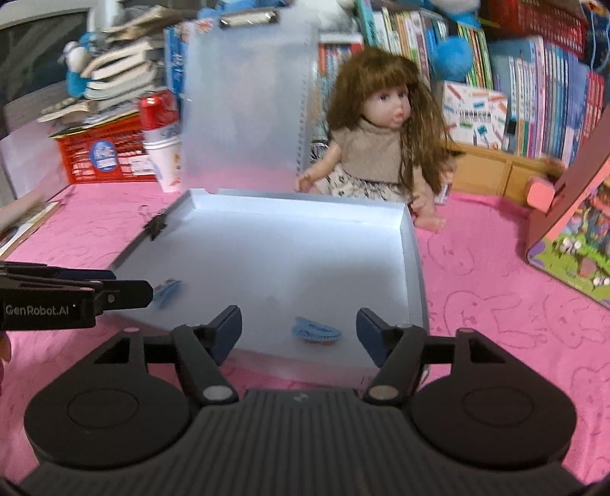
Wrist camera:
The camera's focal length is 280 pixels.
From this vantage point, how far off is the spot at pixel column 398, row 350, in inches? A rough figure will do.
approx. 3in
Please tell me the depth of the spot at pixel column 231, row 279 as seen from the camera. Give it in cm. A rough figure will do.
approx. 28cm
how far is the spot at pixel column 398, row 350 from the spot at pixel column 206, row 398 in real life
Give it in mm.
approx. 54mm
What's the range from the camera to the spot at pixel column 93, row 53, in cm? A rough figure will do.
approx. 41cm
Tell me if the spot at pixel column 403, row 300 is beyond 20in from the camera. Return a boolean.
false
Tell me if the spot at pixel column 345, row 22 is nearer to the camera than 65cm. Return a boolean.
true
